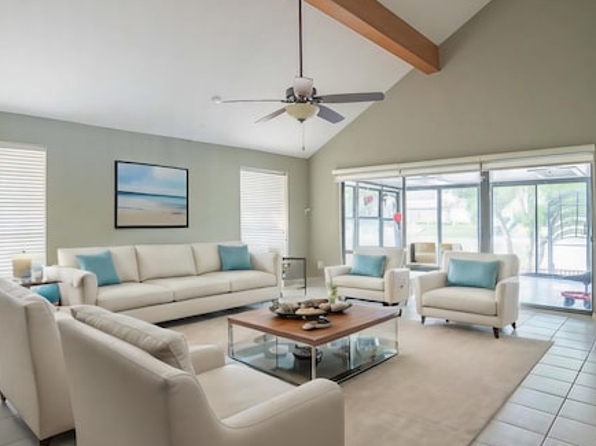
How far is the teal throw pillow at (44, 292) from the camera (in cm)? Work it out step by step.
Opposite edges: (30, 289), (60, 290)
Physical size: about 30.4 cm
Apparent size = sqrt((60 - 30)^2 + (290 - 289)^2) = 30 px
Focal length: about 410 px
Distance from the camera = focal length * physical size / apparent size = 410 * 30.4 / 30 = 415.5 cm
